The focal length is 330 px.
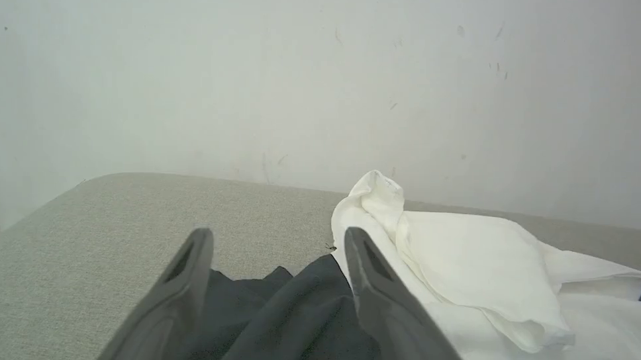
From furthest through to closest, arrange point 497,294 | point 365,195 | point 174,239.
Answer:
point 365,195
point 174,239
point 497,294

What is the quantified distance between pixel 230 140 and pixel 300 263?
0.408m

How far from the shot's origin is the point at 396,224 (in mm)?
378

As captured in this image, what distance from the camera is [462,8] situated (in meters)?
0.557

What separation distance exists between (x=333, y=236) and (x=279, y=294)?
15.0 centimetres

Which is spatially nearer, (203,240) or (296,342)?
(203,240)

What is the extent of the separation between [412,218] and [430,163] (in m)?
0.301

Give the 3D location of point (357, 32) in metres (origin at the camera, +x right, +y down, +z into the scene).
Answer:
(0.061, -0.253, 0.574)

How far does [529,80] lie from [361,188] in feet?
1.270

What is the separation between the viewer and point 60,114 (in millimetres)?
641

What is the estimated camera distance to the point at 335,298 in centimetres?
24.2

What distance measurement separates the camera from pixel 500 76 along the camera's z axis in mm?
600

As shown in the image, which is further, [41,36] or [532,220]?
[41,36]

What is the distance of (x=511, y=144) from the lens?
651 mm

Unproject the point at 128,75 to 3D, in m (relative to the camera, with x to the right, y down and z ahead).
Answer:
(-0.376, -0.204, 0.609)

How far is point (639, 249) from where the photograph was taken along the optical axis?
45.2 cm

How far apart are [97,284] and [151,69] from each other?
0.467 m

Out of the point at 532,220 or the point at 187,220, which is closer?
the point at 187,220

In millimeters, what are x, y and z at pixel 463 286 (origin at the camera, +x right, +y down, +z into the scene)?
(124, 94, 292)

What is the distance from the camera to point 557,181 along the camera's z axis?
68.0 cm

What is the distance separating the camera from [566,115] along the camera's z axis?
0.626 metres

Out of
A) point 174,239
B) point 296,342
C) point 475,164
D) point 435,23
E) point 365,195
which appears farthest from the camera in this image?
point 475,164

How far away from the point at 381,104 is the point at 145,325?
0.605 meters
